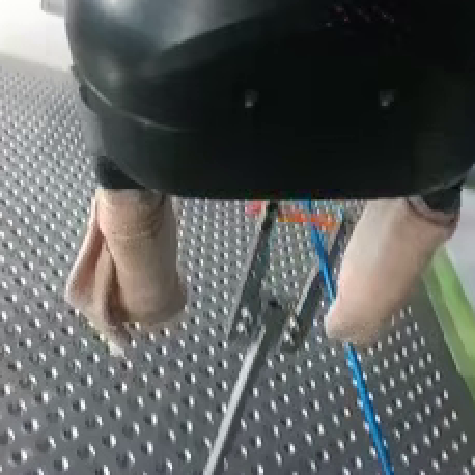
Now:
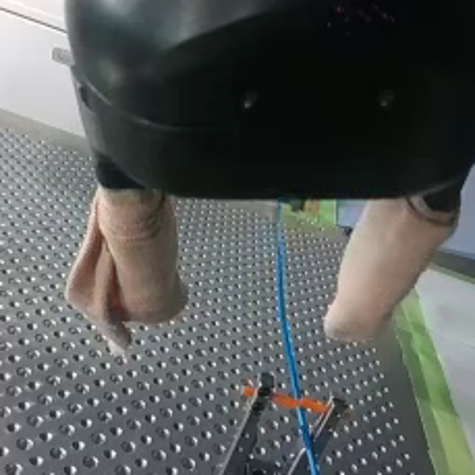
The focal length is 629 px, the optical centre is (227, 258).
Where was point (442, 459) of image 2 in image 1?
[457, 346]
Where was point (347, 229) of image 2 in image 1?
hidden
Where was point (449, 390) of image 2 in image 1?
[461, 288]
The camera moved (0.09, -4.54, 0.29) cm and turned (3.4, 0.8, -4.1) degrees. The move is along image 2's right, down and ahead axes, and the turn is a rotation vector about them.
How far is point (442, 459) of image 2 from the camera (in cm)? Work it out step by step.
Match in image 1: (457, 346)
Lens distortion: small
With the camera's turn undone = (457, 346) rotated by (-3.4, -0.8, 4.1) degrees = (441, 400)
Shift in y = 400 - 459 = -59 px
Pixels from centre = 400 - 258 = 142 px
Depth = (focal length · move down - pixels from centre · move ahead) / shift = (629 · (-4.54) - 142 · 0.29) / (-59) = (-2855.66 - 41.18) / (-59) = -2896.84 / (-59) = 49.1 cm
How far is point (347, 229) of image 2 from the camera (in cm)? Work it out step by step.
Match in image 1: hidden, so can't triangulate
Estimated depth ≈ 88.2 cm
